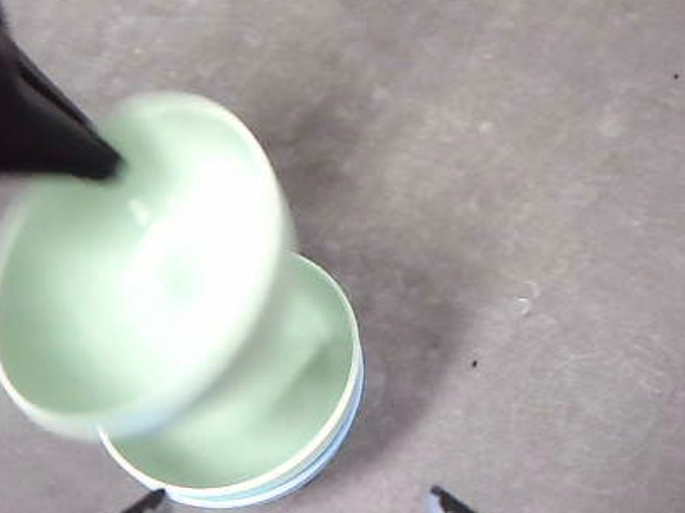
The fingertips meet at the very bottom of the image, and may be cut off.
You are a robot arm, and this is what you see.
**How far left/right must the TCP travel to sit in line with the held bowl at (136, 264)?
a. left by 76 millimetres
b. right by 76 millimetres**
a

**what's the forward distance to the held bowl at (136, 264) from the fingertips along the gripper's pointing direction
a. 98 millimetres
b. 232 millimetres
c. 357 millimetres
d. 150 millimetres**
b

